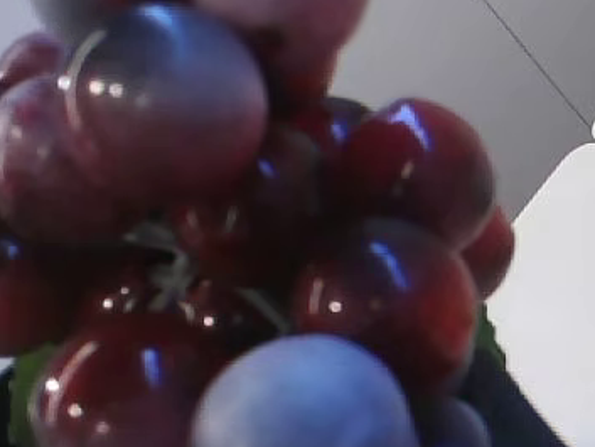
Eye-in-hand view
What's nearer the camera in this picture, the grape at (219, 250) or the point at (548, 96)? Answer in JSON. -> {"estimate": "grape at (219, 250)"}
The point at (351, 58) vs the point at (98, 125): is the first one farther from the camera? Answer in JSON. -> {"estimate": true}
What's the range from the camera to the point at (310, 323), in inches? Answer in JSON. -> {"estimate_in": 3.1}
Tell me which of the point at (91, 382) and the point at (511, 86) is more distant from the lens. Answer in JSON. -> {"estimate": "point at (511, 86)"}
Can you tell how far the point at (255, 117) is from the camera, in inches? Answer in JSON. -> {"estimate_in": 3.1}
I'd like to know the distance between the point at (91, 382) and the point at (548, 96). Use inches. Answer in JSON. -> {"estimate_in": 51.4}
